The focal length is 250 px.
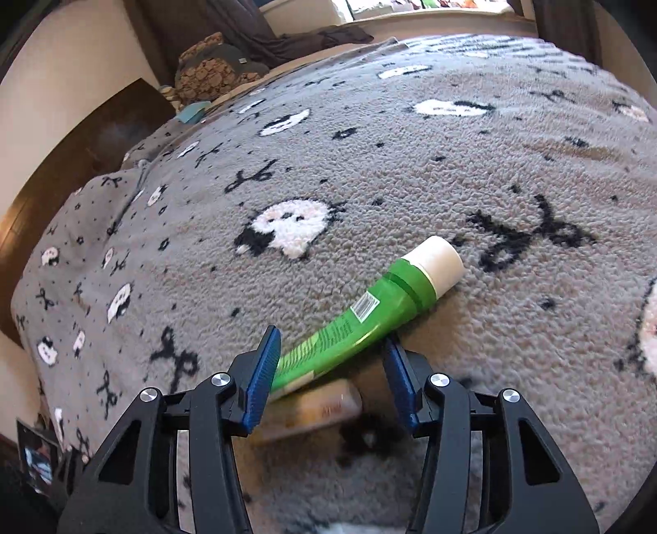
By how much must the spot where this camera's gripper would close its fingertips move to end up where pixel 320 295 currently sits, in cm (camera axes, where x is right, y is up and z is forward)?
(-0.5, 2.2, 2.2)

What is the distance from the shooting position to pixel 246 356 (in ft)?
0.31

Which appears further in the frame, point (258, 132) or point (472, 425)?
point (258, 132)

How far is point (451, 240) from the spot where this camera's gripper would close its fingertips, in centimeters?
9.0

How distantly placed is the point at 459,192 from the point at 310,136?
0.20 m

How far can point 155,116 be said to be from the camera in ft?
3.17

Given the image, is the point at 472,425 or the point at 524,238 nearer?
the point at 472,425

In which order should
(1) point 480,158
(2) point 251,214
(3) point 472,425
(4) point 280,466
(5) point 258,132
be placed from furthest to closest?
(5) point 258,132, (2) point 251,214, (1) point 480,158, (4) point 280,466, (3) point 472,425

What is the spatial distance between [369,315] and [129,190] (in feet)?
2.77

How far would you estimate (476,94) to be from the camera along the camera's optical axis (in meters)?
0.21

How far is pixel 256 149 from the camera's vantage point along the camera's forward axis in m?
0.33

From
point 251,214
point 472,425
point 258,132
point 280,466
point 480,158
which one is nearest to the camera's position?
point 472,425

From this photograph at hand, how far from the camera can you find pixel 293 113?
36.2 cm

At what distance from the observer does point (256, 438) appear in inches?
4.08

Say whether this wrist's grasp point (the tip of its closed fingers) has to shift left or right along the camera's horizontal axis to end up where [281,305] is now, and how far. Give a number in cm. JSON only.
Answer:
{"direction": "left", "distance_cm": 3.1}

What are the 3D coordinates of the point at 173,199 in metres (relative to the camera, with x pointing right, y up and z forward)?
(-0.276, 0.127, 0.383)

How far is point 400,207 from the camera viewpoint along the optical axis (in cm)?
16.3

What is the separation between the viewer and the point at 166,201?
15.89 inches

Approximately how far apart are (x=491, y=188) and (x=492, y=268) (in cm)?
6.5

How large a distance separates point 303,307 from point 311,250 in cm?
4.2

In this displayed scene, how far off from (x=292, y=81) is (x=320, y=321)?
28.12 inches

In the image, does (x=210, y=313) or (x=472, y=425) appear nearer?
(x=472, y=425)

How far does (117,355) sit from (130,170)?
0.72m

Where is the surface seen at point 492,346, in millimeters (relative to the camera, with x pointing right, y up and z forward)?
(78, -36, 97)

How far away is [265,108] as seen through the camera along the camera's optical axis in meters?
0.46

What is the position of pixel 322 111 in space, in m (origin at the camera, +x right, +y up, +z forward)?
(-0.006, 0.231, 0.317)

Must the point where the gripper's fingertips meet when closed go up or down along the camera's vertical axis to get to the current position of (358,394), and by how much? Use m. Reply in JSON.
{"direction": "down", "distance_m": 0.021}
